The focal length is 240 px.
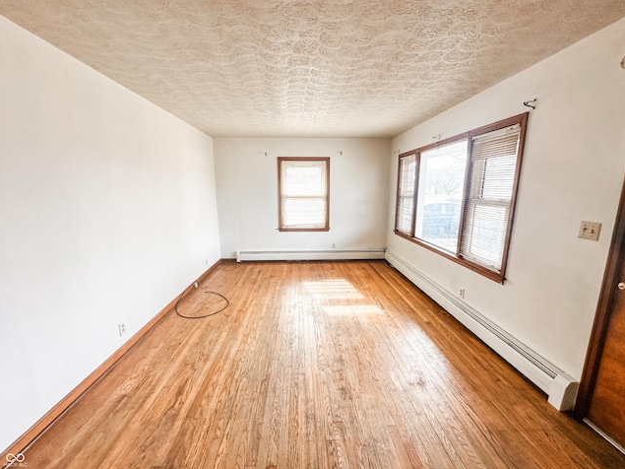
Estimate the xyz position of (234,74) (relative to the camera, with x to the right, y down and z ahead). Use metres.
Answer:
(-0.64, -1.32, 2.02)

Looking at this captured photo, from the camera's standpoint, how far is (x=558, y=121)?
170cm

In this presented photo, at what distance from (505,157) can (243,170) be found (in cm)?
395

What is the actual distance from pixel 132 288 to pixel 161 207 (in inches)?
39.3

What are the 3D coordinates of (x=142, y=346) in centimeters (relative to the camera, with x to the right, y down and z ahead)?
(-162, 106, 231)

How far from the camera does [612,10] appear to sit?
1276 mm

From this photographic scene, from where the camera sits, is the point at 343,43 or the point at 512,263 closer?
the point at 343,43

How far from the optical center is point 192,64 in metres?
1.85

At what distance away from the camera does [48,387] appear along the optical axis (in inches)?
59.6

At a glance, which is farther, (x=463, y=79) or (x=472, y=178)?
(x=472, y=178)

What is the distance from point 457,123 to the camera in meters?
2.80

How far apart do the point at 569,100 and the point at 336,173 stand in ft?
11.1

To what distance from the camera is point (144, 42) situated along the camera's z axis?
5.14ft

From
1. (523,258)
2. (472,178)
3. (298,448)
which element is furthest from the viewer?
(472,178)

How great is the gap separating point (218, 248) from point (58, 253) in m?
3.29

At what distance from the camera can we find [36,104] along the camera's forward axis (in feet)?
4.83

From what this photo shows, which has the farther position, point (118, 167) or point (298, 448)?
point (118, 167)

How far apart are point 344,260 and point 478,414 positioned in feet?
11.5

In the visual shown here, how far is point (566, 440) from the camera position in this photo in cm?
141

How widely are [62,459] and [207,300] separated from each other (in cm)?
202

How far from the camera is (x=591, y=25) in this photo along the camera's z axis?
1.40 metres

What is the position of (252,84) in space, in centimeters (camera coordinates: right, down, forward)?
(-55, -136, 221)

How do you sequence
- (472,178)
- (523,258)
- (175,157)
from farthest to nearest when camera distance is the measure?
(175,157)
(472,178)
(523,258)
